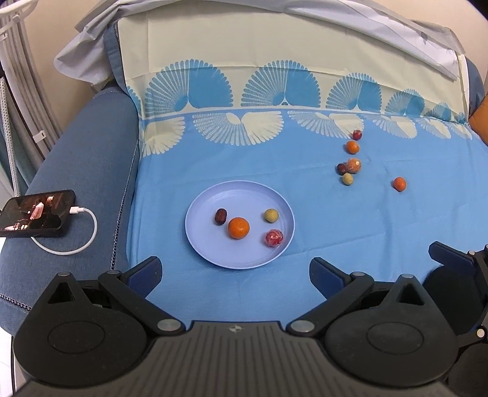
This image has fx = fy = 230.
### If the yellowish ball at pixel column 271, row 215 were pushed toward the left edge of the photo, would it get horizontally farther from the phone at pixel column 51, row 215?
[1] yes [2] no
[2]

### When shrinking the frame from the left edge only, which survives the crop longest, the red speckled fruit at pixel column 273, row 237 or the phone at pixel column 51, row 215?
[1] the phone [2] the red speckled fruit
[2]

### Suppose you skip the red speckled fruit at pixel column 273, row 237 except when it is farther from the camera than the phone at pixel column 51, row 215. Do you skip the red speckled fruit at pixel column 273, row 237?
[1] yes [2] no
[2]

